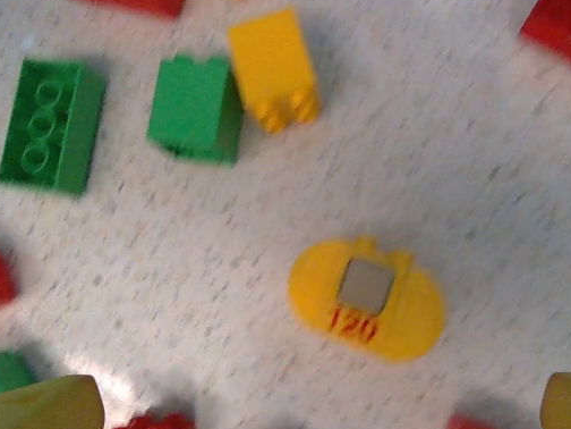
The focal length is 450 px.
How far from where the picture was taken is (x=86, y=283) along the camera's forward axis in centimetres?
22.5

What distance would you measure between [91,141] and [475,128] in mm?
188

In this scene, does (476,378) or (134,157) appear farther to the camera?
(134,157)

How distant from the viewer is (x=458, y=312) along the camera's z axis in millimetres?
193

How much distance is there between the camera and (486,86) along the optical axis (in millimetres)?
207

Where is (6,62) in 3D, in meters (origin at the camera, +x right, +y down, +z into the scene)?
(-0.152, -0.082, 0.254)

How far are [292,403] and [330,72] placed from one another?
15.9 cm

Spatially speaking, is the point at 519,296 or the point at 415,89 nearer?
the point at 519,296

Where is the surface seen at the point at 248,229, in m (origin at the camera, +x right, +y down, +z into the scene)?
(-0.017, 0.007, 0.215)

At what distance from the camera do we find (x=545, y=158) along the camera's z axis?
0.646 ft

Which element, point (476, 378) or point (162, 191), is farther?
point (162, 191)

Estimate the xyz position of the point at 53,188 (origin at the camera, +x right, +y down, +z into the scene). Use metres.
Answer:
(-0.106, -0.012, 0.211)

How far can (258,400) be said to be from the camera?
201mm

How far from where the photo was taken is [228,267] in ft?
0.702

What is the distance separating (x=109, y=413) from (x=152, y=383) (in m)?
0.026

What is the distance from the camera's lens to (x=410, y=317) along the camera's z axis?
0.166 meters

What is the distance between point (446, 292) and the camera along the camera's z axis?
0.195 m

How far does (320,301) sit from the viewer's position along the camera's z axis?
17.3cm

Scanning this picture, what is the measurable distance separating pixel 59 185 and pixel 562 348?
23.9cm

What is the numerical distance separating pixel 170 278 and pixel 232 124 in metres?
0.080

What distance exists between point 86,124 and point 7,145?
0.120 ft
